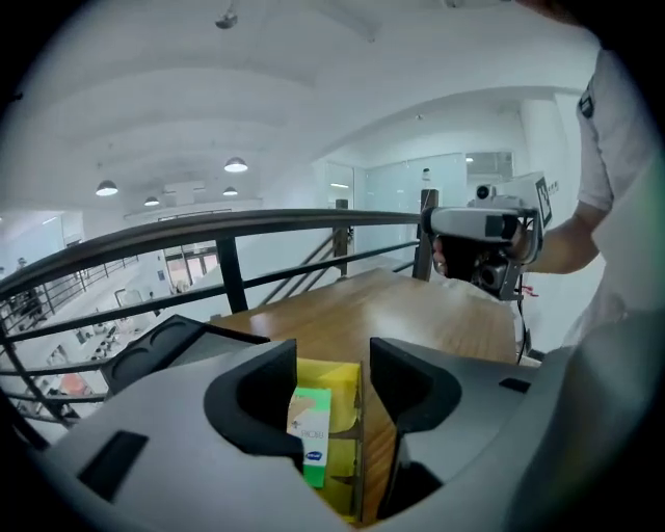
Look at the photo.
the spot at pixel (203, 201) vs the spot at pixel (450, 162) farther - the spot at pixel (203, 201)
closest between the spot at pixel (455, 175) and the spot at pixel (221, 174) - the spot at pixel (455, 175)
estimated depth of the spot at pixel (446, 170) - 331 cm
est. distance the spot at pixel (242, 148) to the spot at pixel (455, 175) - 693 cm
the spot at pixel (450, 162)–the spot at pixel (446, 170) distance - 25 cm
camera depth of the spot at pixel (242, 148) - 447 cm
the spot at pixel (432, 160) depth value - 347 cm
